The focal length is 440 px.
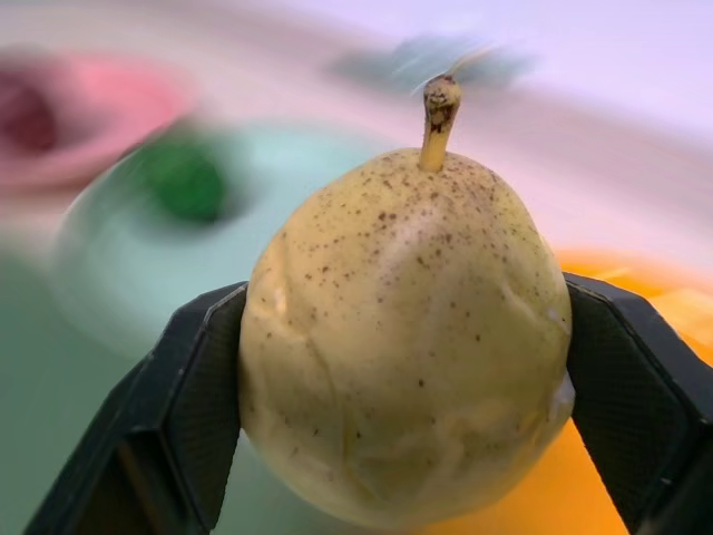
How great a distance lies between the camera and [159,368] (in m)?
0.063

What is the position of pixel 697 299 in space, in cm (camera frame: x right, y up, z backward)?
(17.5, -1.7, -22.0)

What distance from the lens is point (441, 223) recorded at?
2.77 inches

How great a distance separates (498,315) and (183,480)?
0.173 ft

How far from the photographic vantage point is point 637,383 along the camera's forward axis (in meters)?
0.065

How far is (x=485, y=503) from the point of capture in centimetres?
7.9

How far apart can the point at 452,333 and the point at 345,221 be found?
0.082 ft

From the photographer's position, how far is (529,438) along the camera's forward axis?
2.97 inches

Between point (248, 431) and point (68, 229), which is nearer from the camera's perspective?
point (248, 431)

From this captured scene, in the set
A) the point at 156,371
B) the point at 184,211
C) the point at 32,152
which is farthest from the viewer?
the point at 32,152

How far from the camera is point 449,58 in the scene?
1.590ft

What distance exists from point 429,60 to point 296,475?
1.599ft

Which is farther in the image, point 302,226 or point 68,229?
point 68,229

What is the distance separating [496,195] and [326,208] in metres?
0.030

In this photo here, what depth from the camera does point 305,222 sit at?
78 mm

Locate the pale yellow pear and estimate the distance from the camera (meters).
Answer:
(406, 341), 0.066 meters

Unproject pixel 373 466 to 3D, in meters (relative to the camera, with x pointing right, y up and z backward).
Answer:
(0.003, -0.031, -0.068)

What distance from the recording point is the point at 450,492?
72 millimetres
